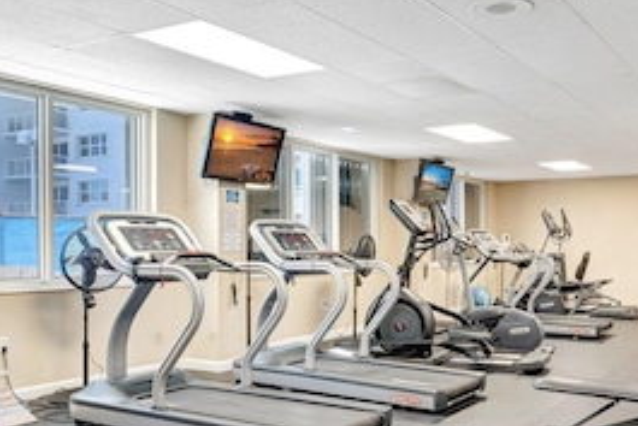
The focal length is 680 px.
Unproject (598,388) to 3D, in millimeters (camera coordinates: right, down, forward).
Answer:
(1572, 984, 3567)

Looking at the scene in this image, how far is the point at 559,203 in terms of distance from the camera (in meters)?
12.2

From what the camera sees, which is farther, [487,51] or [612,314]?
[612,314]

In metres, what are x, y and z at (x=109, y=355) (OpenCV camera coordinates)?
(-1.41, 1.00, 4.95)

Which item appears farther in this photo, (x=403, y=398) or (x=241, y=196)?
(x=241, y=196)

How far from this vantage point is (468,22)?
3853 mm

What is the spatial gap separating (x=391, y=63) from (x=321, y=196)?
14.0 ft

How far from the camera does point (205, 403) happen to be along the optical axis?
450cm

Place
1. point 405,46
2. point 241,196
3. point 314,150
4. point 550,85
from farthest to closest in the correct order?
point 314,150 → point 241,196 → point 550,85 → point 405,46

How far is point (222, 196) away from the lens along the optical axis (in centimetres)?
690

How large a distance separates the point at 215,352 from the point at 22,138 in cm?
258

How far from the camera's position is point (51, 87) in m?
5.98

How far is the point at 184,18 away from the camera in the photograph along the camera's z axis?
4023 mm

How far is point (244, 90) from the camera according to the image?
18.8 feet

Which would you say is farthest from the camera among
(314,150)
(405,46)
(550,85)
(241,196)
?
(314,150)

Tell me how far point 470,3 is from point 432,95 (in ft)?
6.99

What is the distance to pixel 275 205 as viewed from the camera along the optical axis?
7884 millimetres

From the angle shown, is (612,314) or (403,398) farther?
(612,314)

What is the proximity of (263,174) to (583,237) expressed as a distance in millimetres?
7388

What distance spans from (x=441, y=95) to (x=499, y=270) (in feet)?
24.2

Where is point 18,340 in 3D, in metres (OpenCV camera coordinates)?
(-2.24, 0.99, 5.56)

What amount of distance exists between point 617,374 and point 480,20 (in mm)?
3920

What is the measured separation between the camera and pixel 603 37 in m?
3.98
